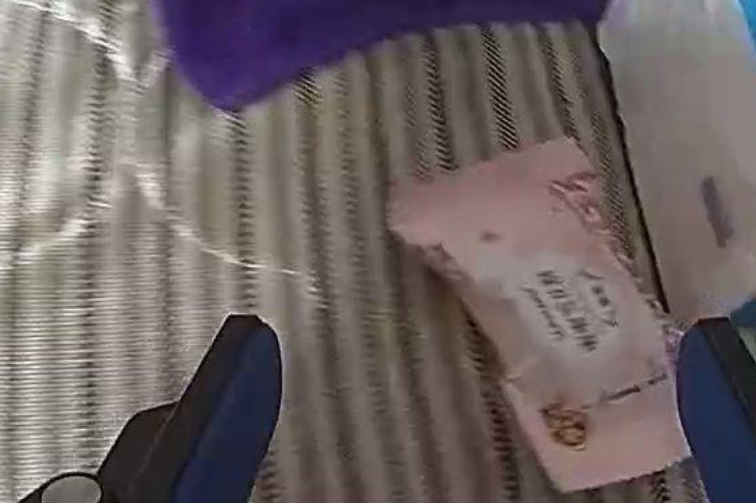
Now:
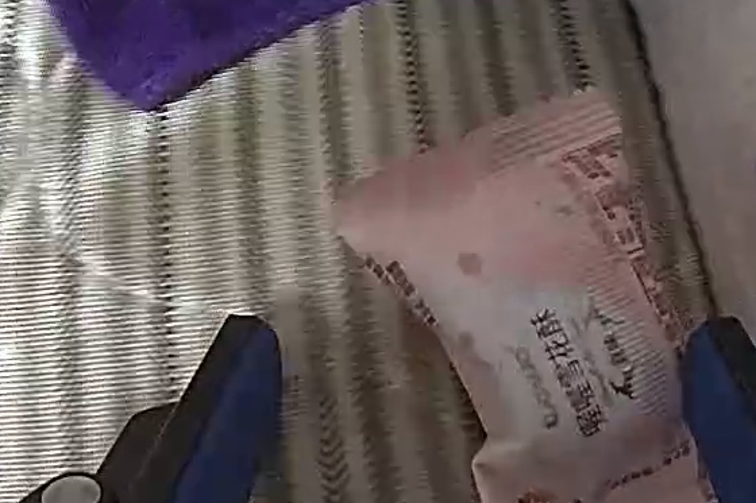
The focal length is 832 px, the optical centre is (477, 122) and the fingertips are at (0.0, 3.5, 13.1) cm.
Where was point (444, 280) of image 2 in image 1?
[471, 248]
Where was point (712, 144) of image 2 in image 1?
[665, 163]
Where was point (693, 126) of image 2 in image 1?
[649, 148]
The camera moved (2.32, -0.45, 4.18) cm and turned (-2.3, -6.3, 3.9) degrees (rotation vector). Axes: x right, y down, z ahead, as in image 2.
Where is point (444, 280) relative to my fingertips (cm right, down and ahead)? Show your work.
In image 1: (471, 248)
Lens distortion: small
With the camera's turn undone = (471, 248) rotated by (2.3, 6.3, -3.9) degrees = (570, 212)
Disparity in x = 570 − 444 = 126 px
Pixels from centre = 570 − 477 = 93 px
Depth = (focal length × move right − pixels from centre × move ahead) ÷ disparity = (832 × 2.32 − 93 × 4.18) ÷ 126 = (1930.24 − 388.74) ÷ 126 = 1541.5 ÷ 126 = 12.2 cm
Right of the camera = (x − centre x) × depth ÷ focal length = (444 − 477) × 12.2 ÷ 832 = -0.5 cm
Down from the camera = (y − centre y) × depth ÷ focal length = (280 − 122) × 12.2 ÷ 832 = 2.3 cm
Offset = (right, down, depth) − fingertips = (-0.5, 2.3, 12.2) − (0.0, 3.5, 13.1) = (-0.5, -1.2, -0.9) cm
Between the fingers? maybe
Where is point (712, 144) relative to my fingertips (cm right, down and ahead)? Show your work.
In image 1: (665, 163)
Lens distortion: small
With the camera's turn undone = (665, 163) rotated by (2.3, 6.3, -3.9) degrees = (765, 114)
Disparity in x = 765 − 712 = 53 px
Pixels from centre = 765 − 477 = 288 px
Depth = (focal length × move right − pixels from centre × move ahead) ÷ disparity = (832 × 2.32 − 288 × 4.18) ÷ 53 = (1930.24 − 1203.84) ÷ 53 = 726.4 ÷ 53 = 13.7 cm
Right of the camera = (x − centre x) × depth ÷ focal length = (712 − 477) × 13.7 ÷ 832 = 3.9 cm
Down from the camera = (y − centre y) × depth ÷ focal length = (144 − 122) × 13.7 ÷ 832 = 0.4 cm
Offset = (right, down, depth) − fingertips = (3.9, 0.4, 13.7) − (0.0, 3.5, 13.1) = (3.9, -3.1, 0.6) cm
Between the fingers? no
